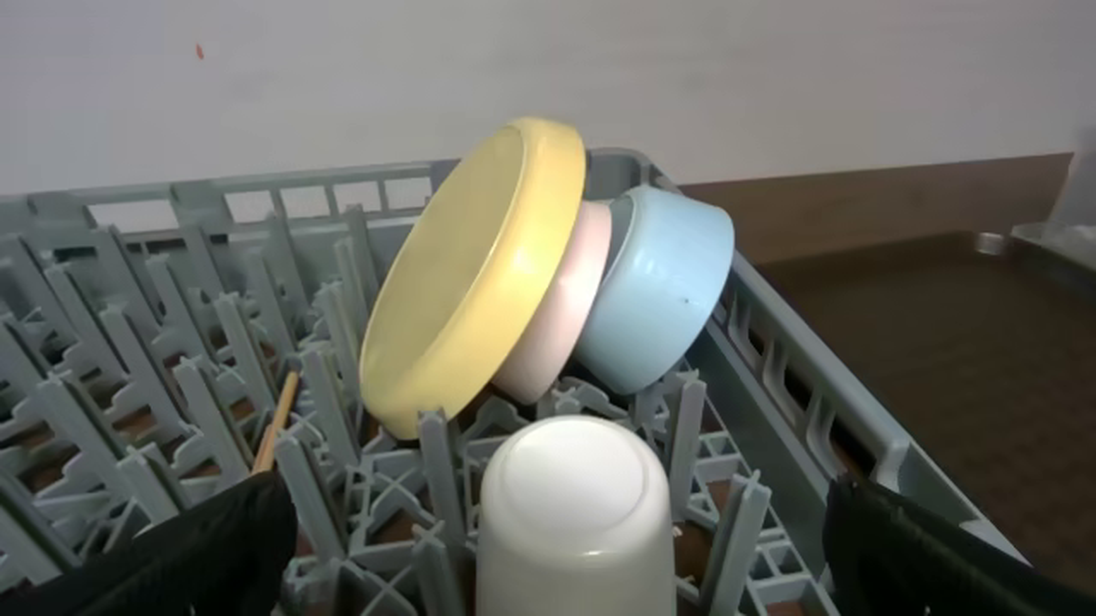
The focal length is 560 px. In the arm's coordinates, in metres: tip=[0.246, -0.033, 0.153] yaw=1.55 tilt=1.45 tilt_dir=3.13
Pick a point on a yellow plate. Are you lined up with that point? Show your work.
Yellow plate: pixel (480, 272)
Going straight down, the gripper lands: below the image
Offset right in the image ≈ -0.029 m
Offset up in the image ≈ 0.131 m
Image right, in the arm's axes = (cos(yaw), sin(yaw)) = (cos(1.55), sin(1.55)) = (0.021, 1.000)
Image up, in the arm's axes = (-sin(yaw), cos(yaw)) = (-1.000, 0.021)
Move = offset right · image right + offset up · image up = -0.029 · (0.021, 1.000) + 0.131 · (-1.000, 0.021) = (-0.132, -0.026) m
Goal = tip + move = (0.246, -0.033) + (-0.132, -0.026) = (0.114, -0.059) m
Distance to move = √((-0.132)² + (-0.026)²) = 0.135 m
Lined up (within 0.02 m)? 0.135 ≥ 0.02, so no
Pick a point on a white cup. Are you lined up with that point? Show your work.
White cup: pixel (571, 512)
Going straight down, the gripper lands: below the image
Offset right in the image ≈ 0.005 m
Offset up in the image ≈ 0.040 m
Image right, in the arm's axes = (cos(yaw), sin(yaw)) = (cos(1.55), sin(1.55)) = (0.021, 1.000)
Image up, in the arm's axes = (-sin(yaw), cos(yaw)) = (-1.000, 0.021)
Move = offset right · image right + offset up · image up = 0.005 · (0.021, 1.000) + 0.040 · (-1.000, 0.021) = (-0.040, 0.006) m
Goal = tip + move = (0.246, -0.033) + (-0.040, 0.006) = (0.206, -0.027) m
Distance to move = √((-0.040)² + 0.006²) = 0.040 m
Lined up (within 0.02 m)? 0.040 ≥ 0.02, so no
